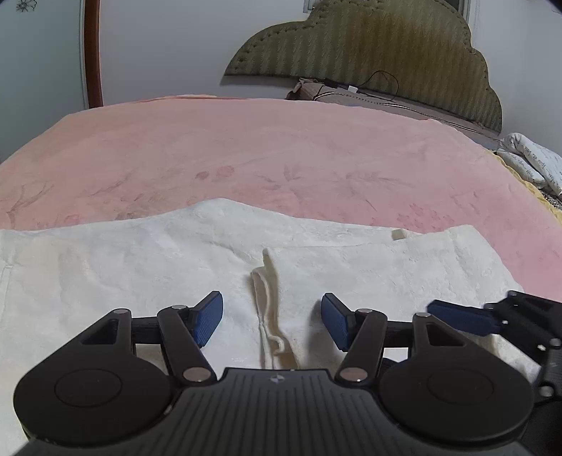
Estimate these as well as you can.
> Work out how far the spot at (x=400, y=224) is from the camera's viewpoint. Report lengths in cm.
Approx. 29.0 centimetres
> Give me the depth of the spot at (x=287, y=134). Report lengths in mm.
Approx. 447 millimetres
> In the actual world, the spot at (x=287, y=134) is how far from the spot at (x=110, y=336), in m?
Approx. 0.427 metres
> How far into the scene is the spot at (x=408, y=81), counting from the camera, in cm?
Approx. 132.3 centimetres
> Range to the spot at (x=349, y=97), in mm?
Approx. 1054 millimetres
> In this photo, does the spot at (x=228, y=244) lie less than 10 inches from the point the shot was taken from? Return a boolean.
True
